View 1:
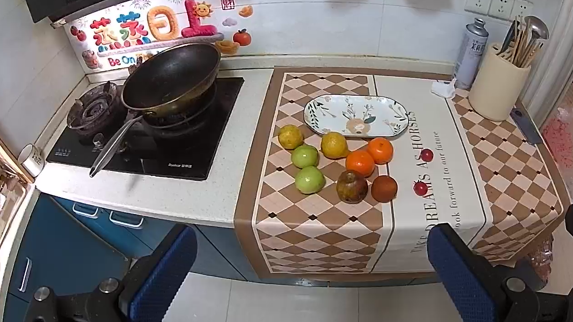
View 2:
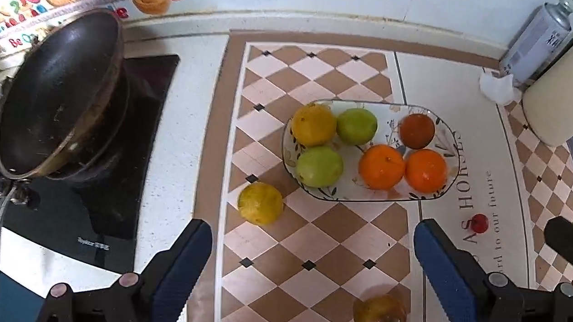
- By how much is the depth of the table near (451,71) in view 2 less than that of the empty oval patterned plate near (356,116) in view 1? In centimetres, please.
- 22.6 cm
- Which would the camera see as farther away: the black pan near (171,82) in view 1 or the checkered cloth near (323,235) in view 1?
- the black pan
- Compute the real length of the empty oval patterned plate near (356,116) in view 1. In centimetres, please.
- 28.9 cm
